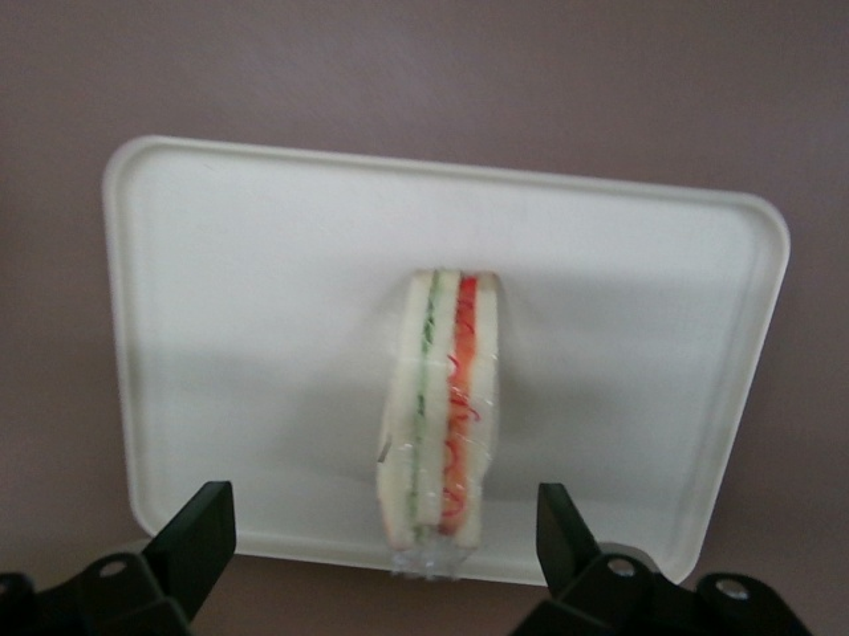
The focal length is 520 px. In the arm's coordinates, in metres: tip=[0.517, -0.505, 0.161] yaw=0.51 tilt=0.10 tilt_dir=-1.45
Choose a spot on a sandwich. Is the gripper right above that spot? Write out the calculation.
Sandwich: at (438, 412)
Going straight down, the gripper lands at: (410, 376)
Offset right in the picture ≈ 0.014 m
Offset up in the picture ≈ -0.015 m
Picture right, in the arm's axes = (cos(yaw), sin(yaw)) = (cos(0.51), sin(0.51)) = (0.873, 0.488)
Picture up, in the arm's axes = (-sin(yaw), cos(yaw)) = (-0.488, 0.873)
Move = offset right × picture right + offset up × picture up = 0.014 × (0.873, 0.488) + (-0.015) × (-0.488, 0.873) = (0.020, -0.006) m
New position = tip + move = (0.517, -0.505) + (0.020, -0.006) = (0.537, -0.511) m
Distance to move = √(0.020² + (-0.006)²) = 0.021 m
Lined up (within 0.02 m)? 0.021 ≥ 0.02, so no
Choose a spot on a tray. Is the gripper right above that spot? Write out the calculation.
Tray: at (239, 265)
Going straight down, the gripper lands at: (410, 376)
Offset right in the picture ≈ -0.103 m
Offset up in the picture ≈ 0.050 m
Picture right, in the arm's axes = (cos(yaw), sin(yaw)) = (cos(0.51), sin(0.51)) = (0.873, 0.488)
Picture up, in the arm's axes = (-sin(yaw), cos(yaw)) = (-0.488, 0.873)
Move = offset right × picture right + offset up × picture up = -0.103 × (0.873, 0.488) + 0.050 × (-0.488, 0.873) = (-0.114, -0.007) m
New position = tip + move = (0.517, -0.505) + (-0.114, -0.007) = (0.403, -0.512) m
Distance to move = √((-0.114)² + (-0.007)²) = 0.114 m
Lined up (within 0.02 m)? 0.114 ≥ 0.02, so no
